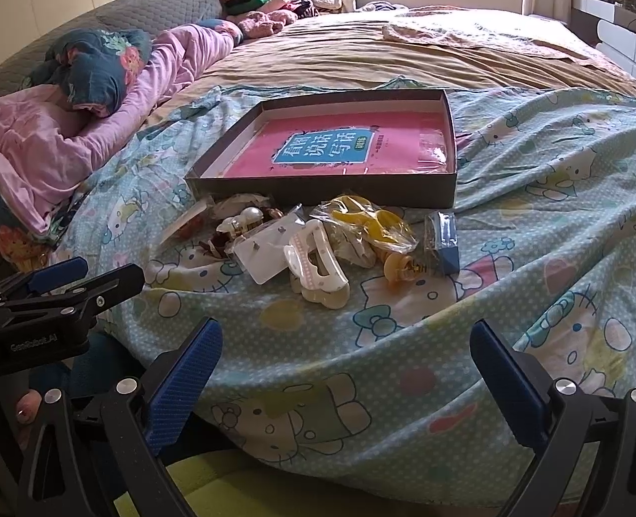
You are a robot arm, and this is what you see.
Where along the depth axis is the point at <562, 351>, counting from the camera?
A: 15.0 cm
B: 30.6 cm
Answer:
A: 15.0 cm
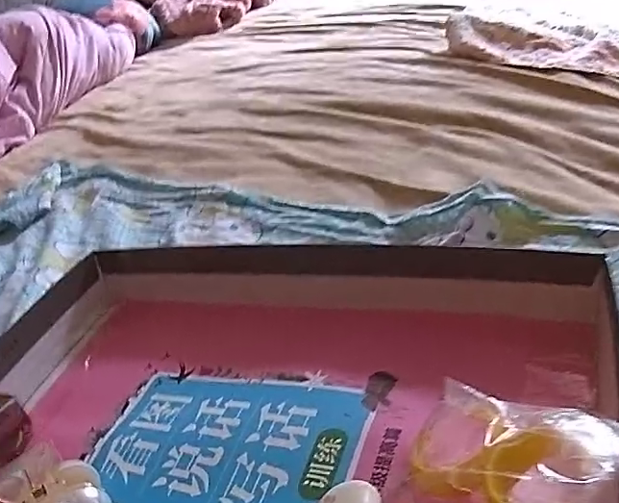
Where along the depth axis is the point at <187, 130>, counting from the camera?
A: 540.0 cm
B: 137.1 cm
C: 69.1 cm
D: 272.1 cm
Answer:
C: 69.1 cm
